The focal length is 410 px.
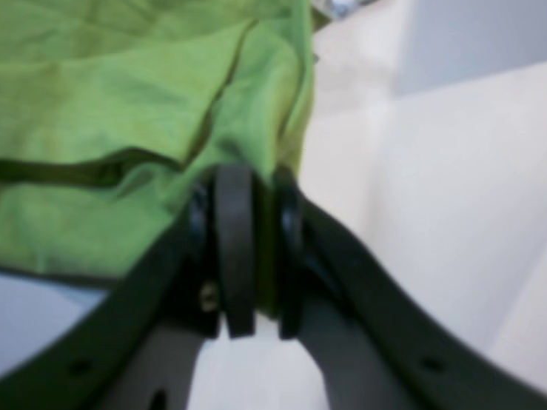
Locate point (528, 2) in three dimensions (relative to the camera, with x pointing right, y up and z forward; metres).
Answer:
(0.129, 0.102, 0.214)

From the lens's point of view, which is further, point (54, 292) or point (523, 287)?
point (523, 287)

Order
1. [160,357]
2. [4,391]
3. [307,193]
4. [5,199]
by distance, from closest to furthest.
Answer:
[4,391]
[160,357]
[5,199]
[307,193]

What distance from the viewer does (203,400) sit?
0.552 feet

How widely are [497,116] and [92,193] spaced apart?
19.2 centimetres

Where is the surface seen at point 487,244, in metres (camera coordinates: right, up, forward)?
(0.106, -0.020, 0.205)

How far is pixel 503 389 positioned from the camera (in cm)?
5.2

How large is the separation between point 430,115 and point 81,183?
0.518 ft

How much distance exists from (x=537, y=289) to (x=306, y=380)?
0.429ft

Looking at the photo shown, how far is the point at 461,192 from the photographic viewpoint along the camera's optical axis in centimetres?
20.2

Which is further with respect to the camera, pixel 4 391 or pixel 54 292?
pixel 54 292

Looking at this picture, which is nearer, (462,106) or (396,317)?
(396,317)

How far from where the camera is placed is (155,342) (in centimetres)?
6.7

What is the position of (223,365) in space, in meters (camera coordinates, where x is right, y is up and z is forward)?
(-0.022, -0.069, 0.171)

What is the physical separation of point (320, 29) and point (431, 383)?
6.58 inches

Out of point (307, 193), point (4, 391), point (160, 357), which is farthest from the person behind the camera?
point (307, 193)

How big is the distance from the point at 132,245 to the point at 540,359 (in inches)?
8.40

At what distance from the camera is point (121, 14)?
6.20 inches

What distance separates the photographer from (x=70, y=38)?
153 millimetres

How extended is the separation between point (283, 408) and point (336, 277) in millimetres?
127

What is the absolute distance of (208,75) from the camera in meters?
0.155

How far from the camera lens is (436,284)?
7.77 inches

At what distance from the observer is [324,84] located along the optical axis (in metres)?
0.185
